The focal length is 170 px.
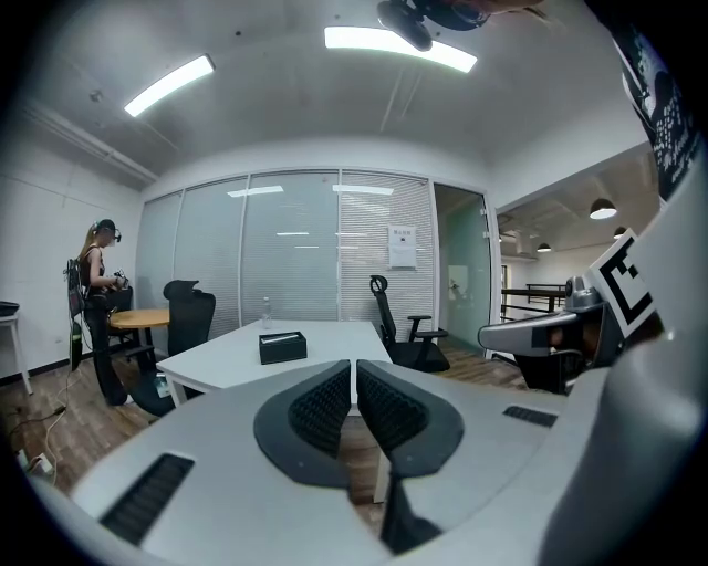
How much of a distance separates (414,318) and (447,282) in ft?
2.83

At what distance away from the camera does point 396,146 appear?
1.77 m

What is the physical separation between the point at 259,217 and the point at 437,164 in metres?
2.34

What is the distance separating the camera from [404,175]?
5.733 feet

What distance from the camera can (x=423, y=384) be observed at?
0.07m

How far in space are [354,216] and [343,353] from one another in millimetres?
1429

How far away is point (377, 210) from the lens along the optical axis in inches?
68.50

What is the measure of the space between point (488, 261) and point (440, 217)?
896 millimetres

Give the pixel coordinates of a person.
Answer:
(95, 305)

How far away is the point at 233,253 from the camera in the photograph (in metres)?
1.63

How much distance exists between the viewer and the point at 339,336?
1.01m

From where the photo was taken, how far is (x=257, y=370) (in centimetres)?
55.3

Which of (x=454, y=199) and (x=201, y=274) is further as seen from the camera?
(x=454, y=199)

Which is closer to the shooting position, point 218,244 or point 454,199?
point 218,244

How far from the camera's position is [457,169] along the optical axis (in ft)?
5.96

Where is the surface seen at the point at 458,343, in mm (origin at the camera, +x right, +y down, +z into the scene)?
(1640, 934, 2200)

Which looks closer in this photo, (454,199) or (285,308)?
(285,308)

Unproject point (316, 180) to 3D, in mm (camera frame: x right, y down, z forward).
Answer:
(-387, -1159, 1706)
